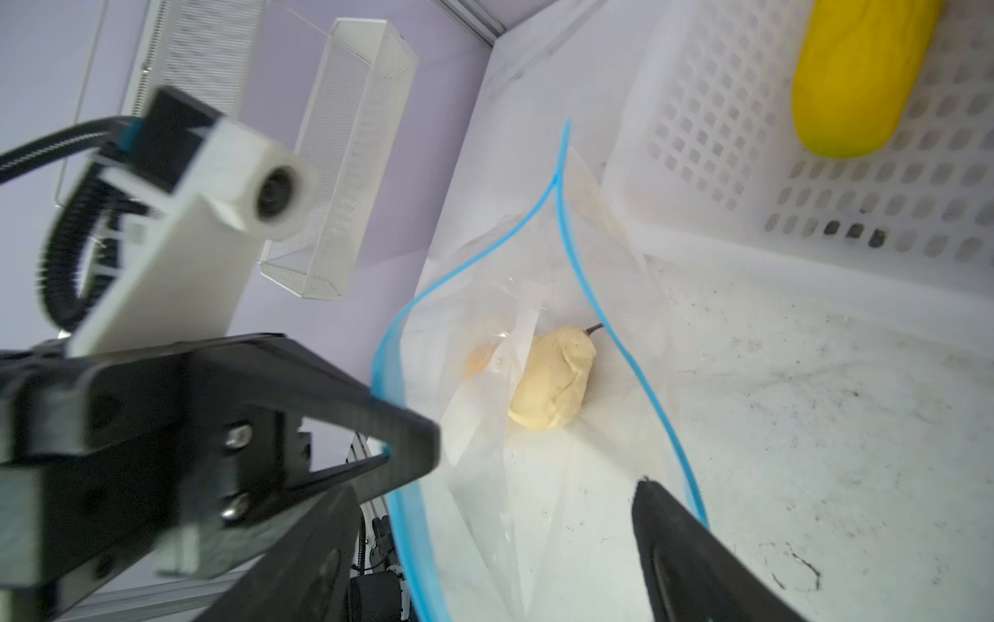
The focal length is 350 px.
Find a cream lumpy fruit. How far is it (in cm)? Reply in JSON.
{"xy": [554, 387], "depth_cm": 26.4}
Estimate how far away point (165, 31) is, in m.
0.395
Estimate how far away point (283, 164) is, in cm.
12.2
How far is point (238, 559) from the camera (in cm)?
11.0
